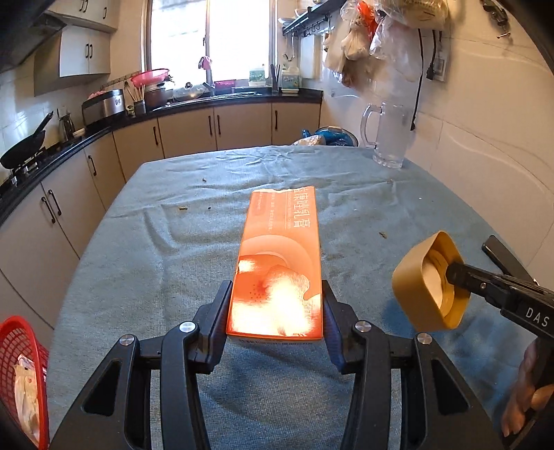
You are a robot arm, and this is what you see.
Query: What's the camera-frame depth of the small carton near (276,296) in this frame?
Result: about 10.1 cm
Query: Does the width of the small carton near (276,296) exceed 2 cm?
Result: yes
